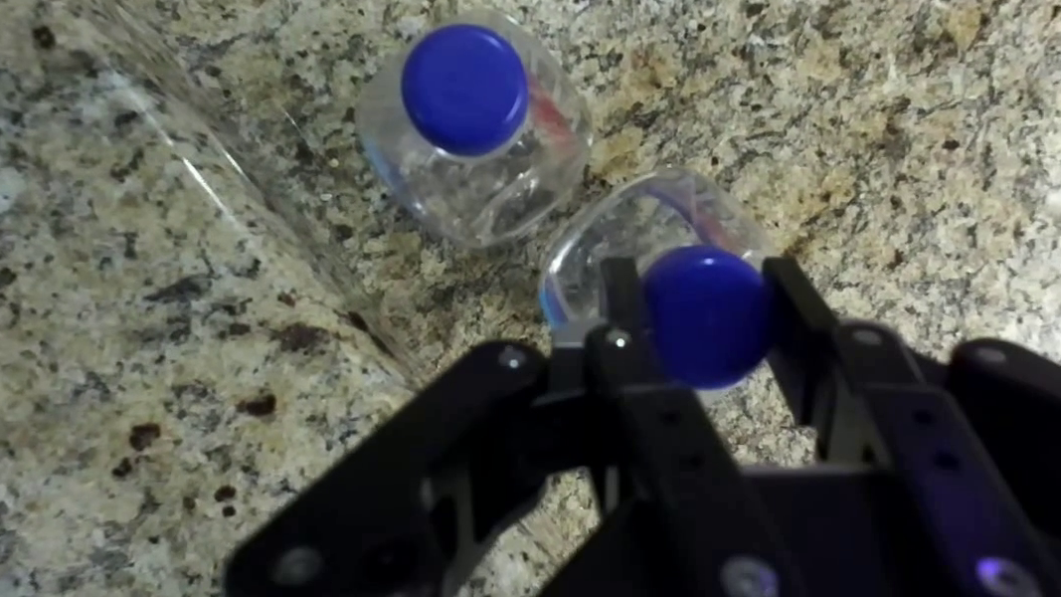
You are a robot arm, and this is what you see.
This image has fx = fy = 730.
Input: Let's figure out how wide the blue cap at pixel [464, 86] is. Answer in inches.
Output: 1.2
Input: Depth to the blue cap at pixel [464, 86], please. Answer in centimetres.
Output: 16.9
